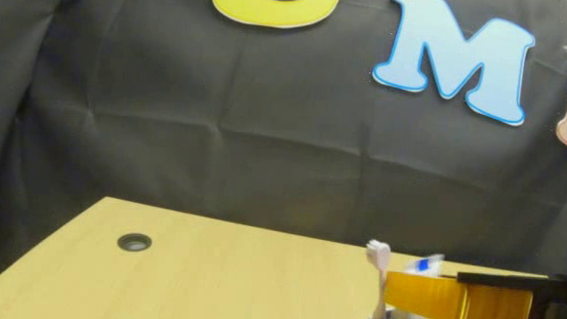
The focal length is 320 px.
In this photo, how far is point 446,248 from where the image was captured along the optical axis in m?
0.680

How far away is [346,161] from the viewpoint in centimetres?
66.9

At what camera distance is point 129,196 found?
706 mm

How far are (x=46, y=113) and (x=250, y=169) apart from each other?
2.020 feet

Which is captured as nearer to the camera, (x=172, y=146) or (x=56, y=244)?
(x=56, y=244)

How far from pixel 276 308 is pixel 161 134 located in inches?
19.87

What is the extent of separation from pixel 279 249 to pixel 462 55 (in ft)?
2.113

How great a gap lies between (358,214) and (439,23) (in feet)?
1.828

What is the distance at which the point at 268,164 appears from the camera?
0.680 metres

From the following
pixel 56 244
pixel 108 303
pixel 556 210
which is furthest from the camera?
pixel 556 210

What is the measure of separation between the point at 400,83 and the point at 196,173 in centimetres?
50.4

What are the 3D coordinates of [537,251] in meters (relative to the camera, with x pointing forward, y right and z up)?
(0.652, 0.742, -0.253)

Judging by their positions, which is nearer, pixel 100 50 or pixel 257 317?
pixel 257 317

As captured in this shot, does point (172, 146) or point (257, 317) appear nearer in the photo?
point (257, 317)

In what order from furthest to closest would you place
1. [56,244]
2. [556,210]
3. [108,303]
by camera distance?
[556,210] > [56,244] > [108,303]

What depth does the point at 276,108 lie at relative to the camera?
66.3 centimetres

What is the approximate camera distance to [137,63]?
65.8 centimetres

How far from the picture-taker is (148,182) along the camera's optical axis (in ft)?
2.295

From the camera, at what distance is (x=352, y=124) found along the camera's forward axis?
65.8 cm

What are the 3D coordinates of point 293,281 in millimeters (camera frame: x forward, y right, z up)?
(459, 14, -218)

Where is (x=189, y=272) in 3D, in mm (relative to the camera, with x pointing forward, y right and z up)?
(432, -147, -189)

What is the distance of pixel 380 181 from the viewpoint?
0.671m

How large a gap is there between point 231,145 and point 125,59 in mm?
368
